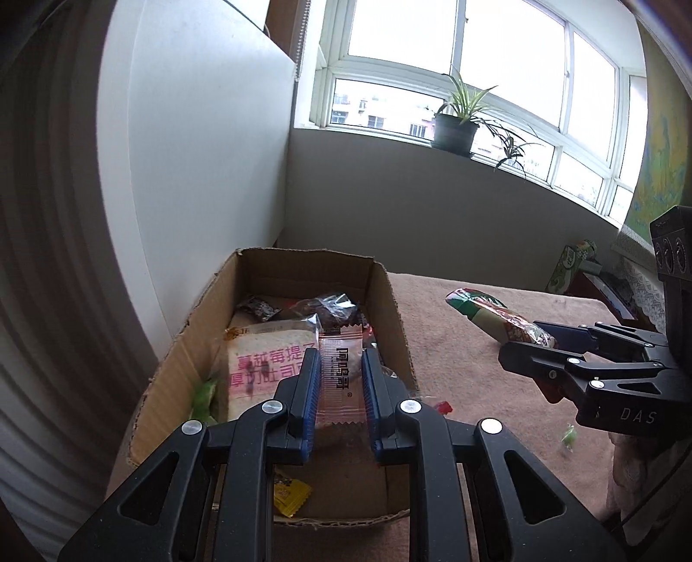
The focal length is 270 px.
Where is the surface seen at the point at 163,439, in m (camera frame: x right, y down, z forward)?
(-0.116, 0.100, 0.124)

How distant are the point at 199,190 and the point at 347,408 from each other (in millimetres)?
296

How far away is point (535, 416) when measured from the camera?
20.1 centimetres

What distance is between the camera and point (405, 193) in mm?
750

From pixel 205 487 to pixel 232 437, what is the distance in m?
0.019

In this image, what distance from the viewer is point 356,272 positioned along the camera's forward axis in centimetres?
30.6

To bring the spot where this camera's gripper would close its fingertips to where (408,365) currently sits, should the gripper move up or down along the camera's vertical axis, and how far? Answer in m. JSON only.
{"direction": "down", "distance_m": 0.021}

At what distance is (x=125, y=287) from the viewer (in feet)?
0.523

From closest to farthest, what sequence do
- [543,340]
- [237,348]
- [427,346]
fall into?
[543,340], [237,348], [427,346]

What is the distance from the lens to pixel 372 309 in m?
0.294

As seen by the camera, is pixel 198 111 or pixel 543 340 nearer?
pixel 543 340

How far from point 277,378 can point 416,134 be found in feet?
5.062

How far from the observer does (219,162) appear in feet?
1.012

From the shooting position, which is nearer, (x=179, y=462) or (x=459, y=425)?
(x=179, y=462)

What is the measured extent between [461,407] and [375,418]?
0.187 metres

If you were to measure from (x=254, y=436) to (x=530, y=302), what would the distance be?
1.581 ft

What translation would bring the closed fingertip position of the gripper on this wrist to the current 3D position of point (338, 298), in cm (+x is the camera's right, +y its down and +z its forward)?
(-0.2, -2.4, 14.1)

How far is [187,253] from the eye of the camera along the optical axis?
0.274m

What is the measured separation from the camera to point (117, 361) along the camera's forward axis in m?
0.226

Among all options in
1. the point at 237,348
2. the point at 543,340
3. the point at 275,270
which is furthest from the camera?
the point at 275,270

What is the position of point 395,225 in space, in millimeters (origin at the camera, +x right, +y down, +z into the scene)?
(172, -193, 809)

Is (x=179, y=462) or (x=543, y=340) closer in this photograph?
(x=179, y=462)

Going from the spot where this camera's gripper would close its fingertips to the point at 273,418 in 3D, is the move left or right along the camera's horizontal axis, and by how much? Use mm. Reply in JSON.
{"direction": "left", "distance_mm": 21}

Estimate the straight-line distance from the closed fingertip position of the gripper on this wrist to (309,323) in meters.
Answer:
0.097

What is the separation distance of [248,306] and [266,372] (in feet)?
0.378

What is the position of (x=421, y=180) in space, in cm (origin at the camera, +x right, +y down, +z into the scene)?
(23.9, -32.0, 72.7)

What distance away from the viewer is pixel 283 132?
0.603m
